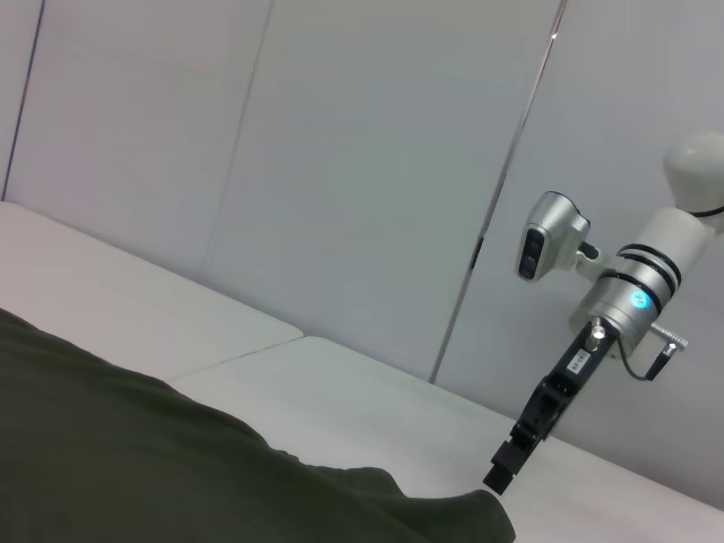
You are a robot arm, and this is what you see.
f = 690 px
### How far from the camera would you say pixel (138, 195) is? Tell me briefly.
103.9 cm or so.

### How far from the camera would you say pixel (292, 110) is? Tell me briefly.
94.1 cm.

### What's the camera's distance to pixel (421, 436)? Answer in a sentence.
That's 71.2 cm.

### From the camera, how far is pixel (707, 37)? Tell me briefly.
Looks like 75.7 cm.

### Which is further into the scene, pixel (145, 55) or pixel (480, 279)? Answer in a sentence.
My answer is pixel (145, 55).

